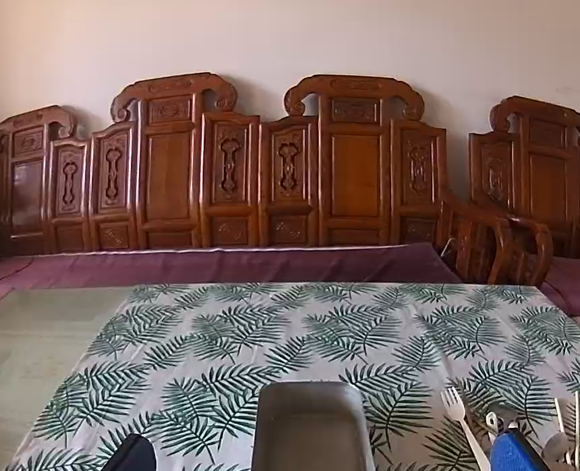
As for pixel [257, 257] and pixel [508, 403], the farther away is pixel [257, 257].
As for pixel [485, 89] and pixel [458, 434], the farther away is pixel [485, 89].
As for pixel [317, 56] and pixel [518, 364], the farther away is pixel [317, 56].
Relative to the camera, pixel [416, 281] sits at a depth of 119 cm.
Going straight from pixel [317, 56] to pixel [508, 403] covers 140 cm.
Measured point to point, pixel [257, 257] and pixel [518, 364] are 97 cm apart.
